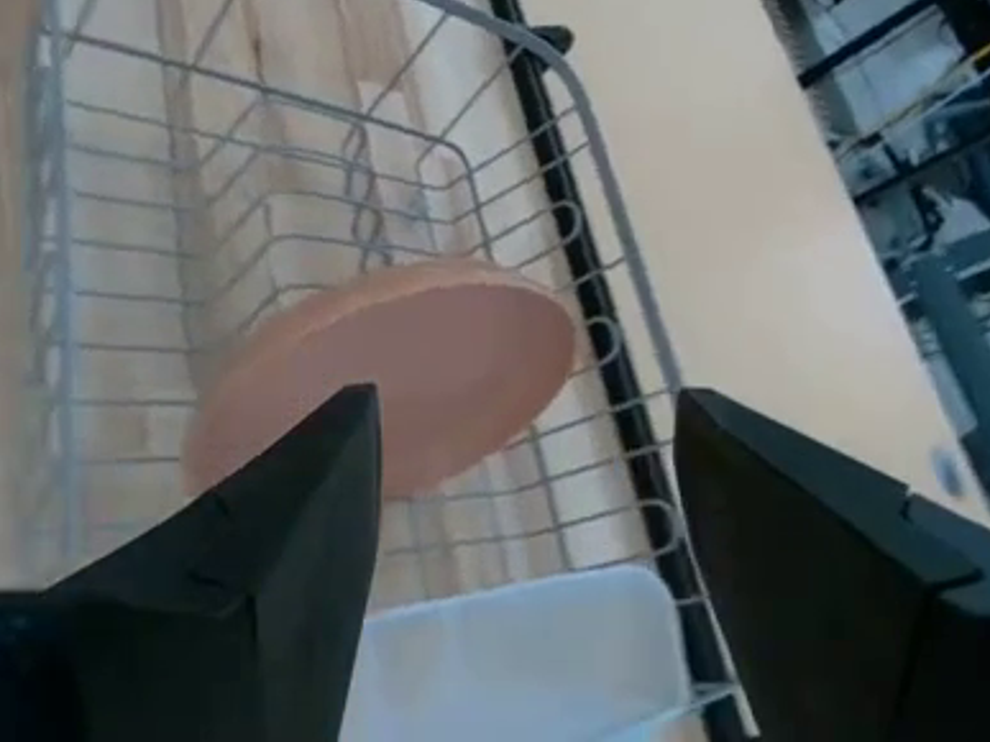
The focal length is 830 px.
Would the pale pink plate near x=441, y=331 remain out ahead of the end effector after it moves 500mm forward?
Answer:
No.
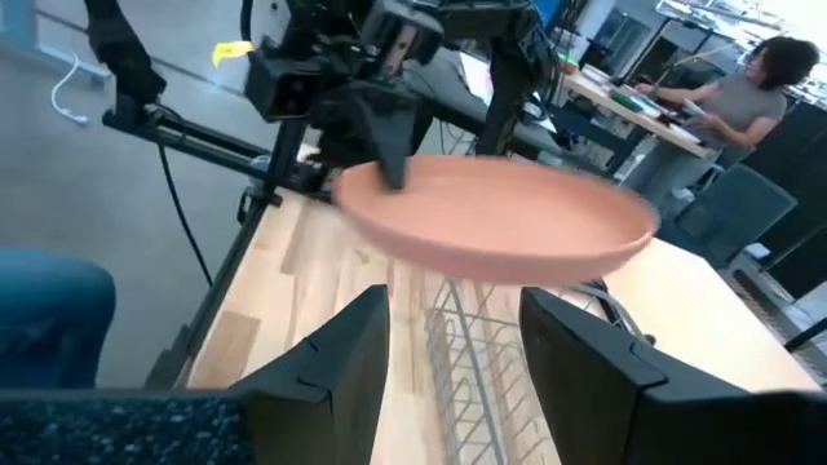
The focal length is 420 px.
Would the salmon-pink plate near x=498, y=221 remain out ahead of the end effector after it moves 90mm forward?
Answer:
Yes.
